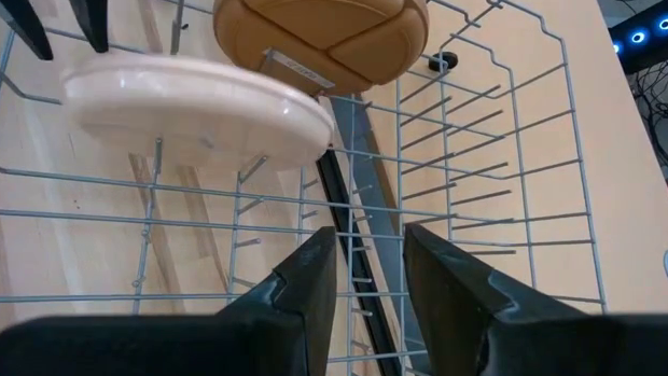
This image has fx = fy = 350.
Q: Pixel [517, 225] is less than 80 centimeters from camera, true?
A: yes
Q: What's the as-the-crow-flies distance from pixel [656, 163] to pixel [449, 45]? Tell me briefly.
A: approx 59.3 centimeters
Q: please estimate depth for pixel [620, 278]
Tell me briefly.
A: Its depth is about 63.6 centimeters.
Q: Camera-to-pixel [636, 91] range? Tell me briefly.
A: 208.5 centimeters from the camera.
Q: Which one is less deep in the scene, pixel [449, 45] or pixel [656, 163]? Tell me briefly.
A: Pixel [449, 45] is closer.
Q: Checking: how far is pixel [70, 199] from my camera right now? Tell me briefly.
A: The camera is 32.4 centimeters from pixel [70, 199].
